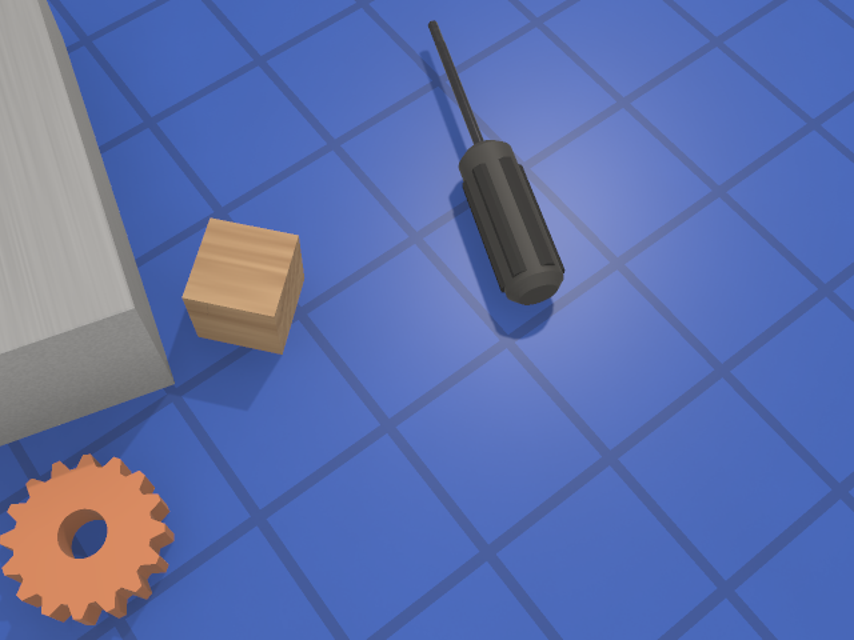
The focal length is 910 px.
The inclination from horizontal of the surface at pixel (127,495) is 0°.
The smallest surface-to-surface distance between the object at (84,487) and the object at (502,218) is 0.118 metres.
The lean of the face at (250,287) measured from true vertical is 90°.
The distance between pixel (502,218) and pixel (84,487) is 0.145 metres.
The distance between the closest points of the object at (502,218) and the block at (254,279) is 0.057 metres.
